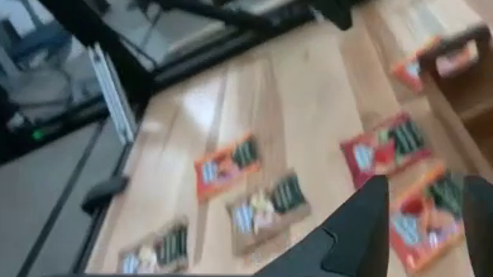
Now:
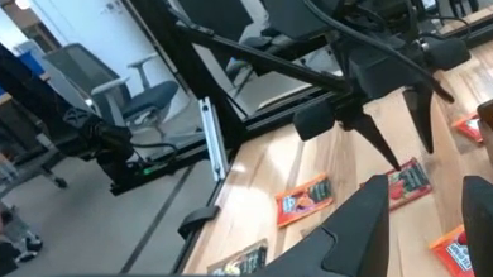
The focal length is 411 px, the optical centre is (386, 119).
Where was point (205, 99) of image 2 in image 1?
[95, 47]
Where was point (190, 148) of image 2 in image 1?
[87, 105]
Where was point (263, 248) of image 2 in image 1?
[183, 227]
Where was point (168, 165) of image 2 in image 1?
[63, 126]
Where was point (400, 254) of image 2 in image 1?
hidden
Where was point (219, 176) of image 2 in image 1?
[126, 138]
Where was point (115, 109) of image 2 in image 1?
[0, 51]
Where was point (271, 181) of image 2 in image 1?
[188, 142]
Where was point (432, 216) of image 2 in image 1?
hidden
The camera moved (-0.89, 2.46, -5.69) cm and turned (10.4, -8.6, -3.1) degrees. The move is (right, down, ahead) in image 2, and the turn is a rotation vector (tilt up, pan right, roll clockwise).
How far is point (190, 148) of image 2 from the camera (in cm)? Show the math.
In image 1: (87, 105)
Lens distortion: small
Corrected for the turn = (87, 105) rotated by (-10.4, 8.6, 3.1) degrees = (170, 165)
Parallax in x = 170 − 190 = -20 px
Pixels from centre = 170 − 386 = -216 px
Depth = (focal length × move right − pixels from centre × move ahead) / parallax = (411 × (-0.89) − (-216) × (-5.69)) / (-20) = (-365.79 − 1229.04) / (-20) = -1594.83 / (-20) = 79.7 cm
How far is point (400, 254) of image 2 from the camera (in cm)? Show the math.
In image 1: hidden, so can't triangulate
Depth by eye ≈ 37.8 cm
